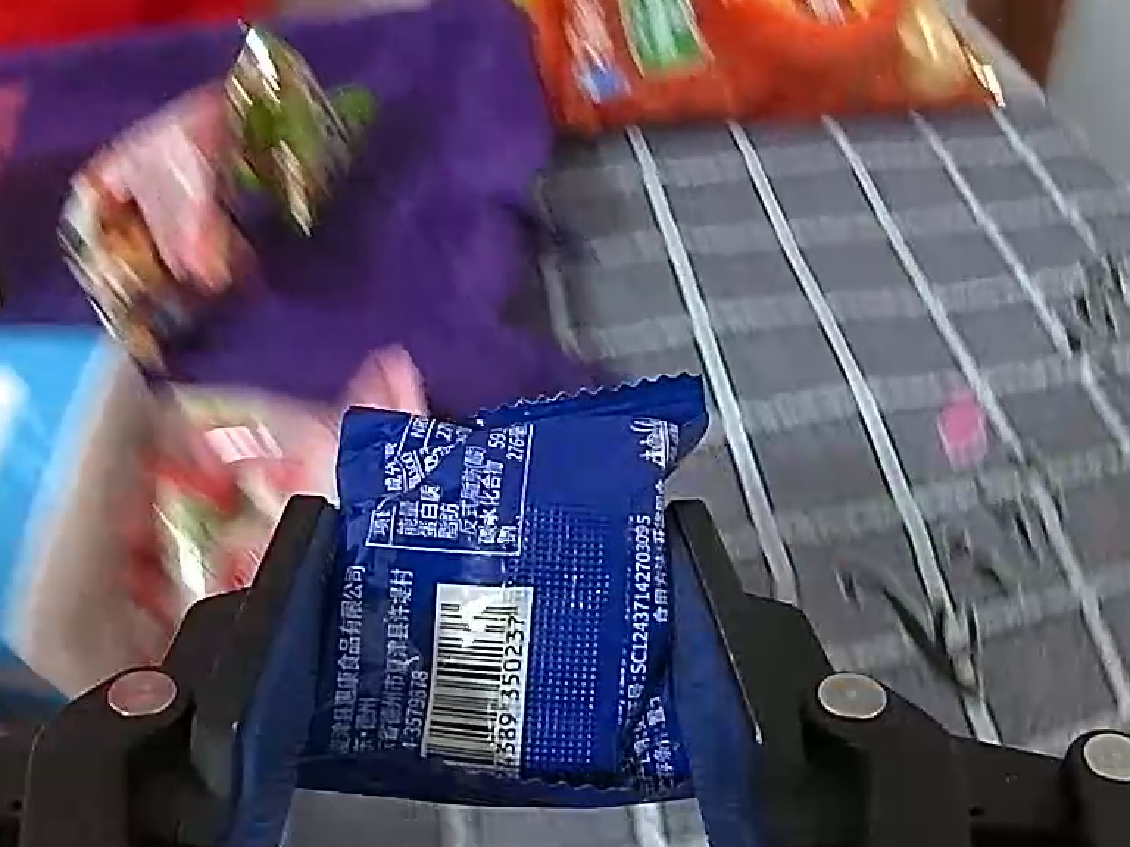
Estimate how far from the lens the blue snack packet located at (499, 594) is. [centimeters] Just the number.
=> 10.3
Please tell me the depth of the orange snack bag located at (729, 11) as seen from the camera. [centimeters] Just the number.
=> 34.4
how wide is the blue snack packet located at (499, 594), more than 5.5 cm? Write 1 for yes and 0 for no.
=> 0
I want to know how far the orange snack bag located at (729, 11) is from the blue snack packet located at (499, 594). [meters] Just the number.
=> 0.298
